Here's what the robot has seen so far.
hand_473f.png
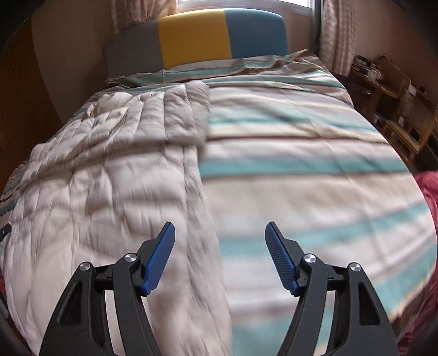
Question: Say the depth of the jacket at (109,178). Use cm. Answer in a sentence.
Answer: Measured from the camera, the jacket at (109,178) is 17.2 cm away.

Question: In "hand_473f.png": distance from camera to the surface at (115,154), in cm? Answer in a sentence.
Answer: The estimated depth of the surface at (115,154) from the camera is 21.0 cm.

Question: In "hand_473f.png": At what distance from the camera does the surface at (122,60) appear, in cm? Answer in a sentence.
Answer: The distance from the camera to the surface at (122,60) is 66.6 cm.

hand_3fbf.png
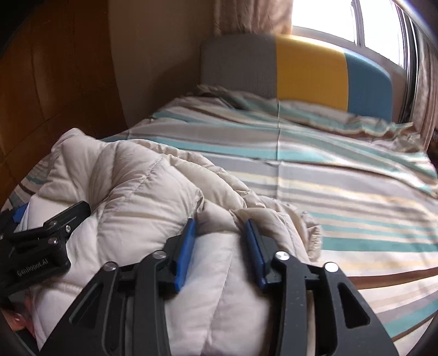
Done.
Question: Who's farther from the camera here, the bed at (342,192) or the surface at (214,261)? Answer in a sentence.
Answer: As for the bed at (342,192) and the surface at (214,261), the farther away is the bed at (342,192).

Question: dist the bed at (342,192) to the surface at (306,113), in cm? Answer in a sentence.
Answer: Measured point to point, the bed at (342,192) and the surface at (306,113) are 55.8 cm apart.

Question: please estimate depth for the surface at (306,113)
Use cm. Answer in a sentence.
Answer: From the lens, the surface at (306,113) is about 62.2 cm away.

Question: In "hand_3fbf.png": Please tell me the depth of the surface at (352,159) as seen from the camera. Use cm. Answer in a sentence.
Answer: The photo places the surface at (352,159) at a depth of 33.7 cm.

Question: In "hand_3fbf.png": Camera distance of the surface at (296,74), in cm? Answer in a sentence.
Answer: Along the camera's viewing axis, the surface at (296,74) is 59.6 cm out.

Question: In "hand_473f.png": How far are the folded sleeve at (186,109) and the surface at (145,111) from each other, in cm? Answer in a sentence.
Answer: In the real scene, the folded sleeve at (186,109) and the surface at (145,111) are separated by 7.8 cm, point to point.

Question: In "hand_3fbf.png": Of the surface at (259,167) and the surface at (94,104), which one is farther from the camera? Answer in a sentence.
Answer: Given the surface at (94,104) and the surface at (259,167), the farther one from the lens is the surface at (94,104).

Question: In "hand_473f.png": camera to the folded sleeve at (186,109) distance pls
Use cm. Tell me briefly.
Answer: The depth of the folded sleeve at (186,109) is 25.6 cm.

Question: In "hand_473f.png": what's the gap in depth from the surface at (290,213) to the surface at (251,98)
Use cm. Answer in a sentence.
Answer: Depth-wise, the surface at (251,98) exceeds the surface at (290,213) by 15.6 cm.

